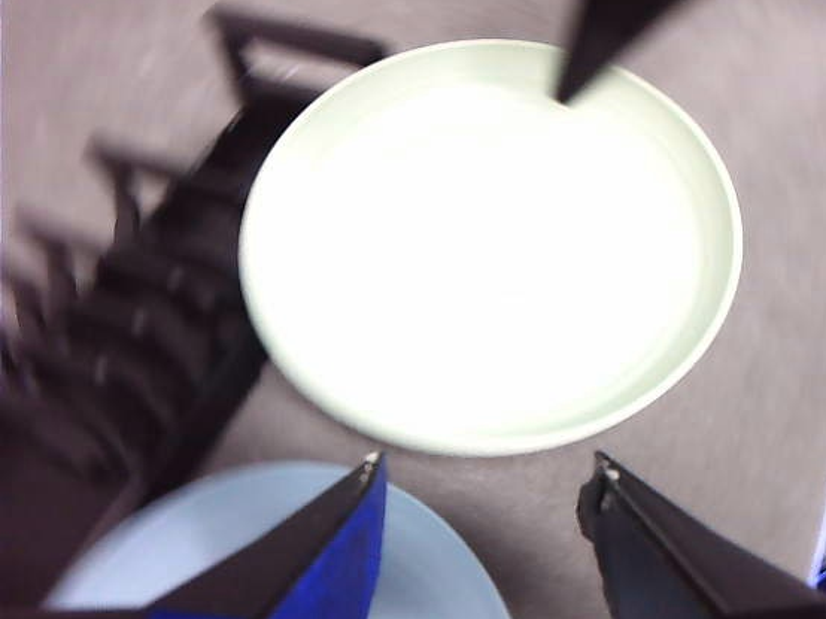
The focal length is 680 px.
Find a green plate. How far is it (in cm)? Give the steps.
Location: (492, 242)
Edges: (240, 248), (741, 248)
Size in pixels = 741 - 240 = 501 px
Real size ≈ 21.5 cm
Depth = focal length * real size / size in pixels = 680 * 21.5 / 501 = 29.2 cm
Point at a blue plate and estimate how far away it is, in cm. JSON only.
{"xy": [433, 615], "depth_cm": 27.0}
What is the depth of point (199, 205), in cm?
32.3
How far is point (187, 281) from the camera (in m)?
0.304
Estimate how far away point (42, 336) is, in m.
0.311
